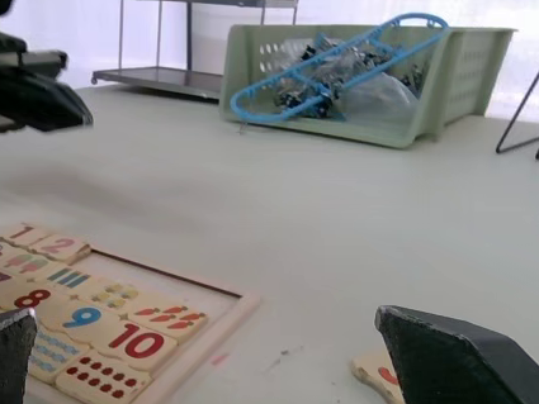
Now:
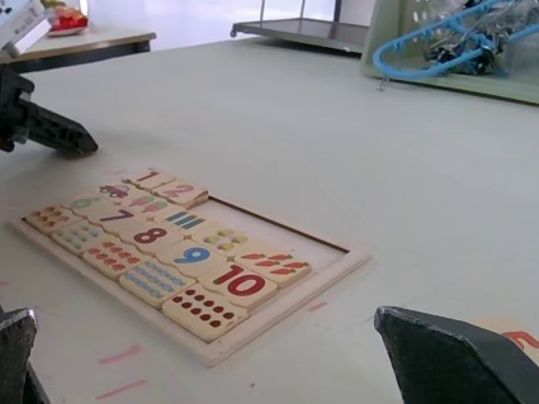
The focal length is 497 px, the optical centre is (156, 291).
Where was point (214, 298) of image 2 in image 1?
[113, 364]
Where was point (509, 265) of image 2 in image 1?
[386, 295]
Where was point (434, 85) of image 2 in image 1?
[286, 128]
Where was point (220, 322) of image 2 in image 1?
[122, 391]
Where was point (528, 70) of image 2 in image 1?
[359, 114]
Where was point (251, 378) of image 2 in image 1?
out of view
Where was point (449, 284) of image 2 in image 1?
[339, 320]
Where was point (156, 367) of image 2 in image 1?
out of view
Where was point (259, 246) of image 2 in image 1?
[151, 299]
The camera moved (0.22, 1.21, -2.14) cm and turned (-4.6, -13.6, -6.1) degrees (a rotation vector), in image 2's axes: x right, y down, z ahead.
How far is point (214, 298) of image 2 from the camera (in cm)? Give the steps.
Match in image 1: (113, 364)
Lens distortion: small
With the camera's turn undone = (113, 364) rotated by (4.6, 13.6, 6.1) degrees = (226, 325)
Disparity in y = 325 - 298 = 27 px
Pixels from centre = 325 - 291 = 34 px
Depth = (focal length * move down - pixels from centre * move ahead) / disparity = (497 * 1.21 - 34 * (-2.14)) / 27 = (601.37 - (-72.76)) / 27 = 674.13 / 27 = 25.0 cm
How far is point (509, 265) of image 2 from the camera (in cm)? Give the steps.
Match in image 1: (386, 295)
Lens distortion: too large to triangulate
Depth: about 25.7 cm
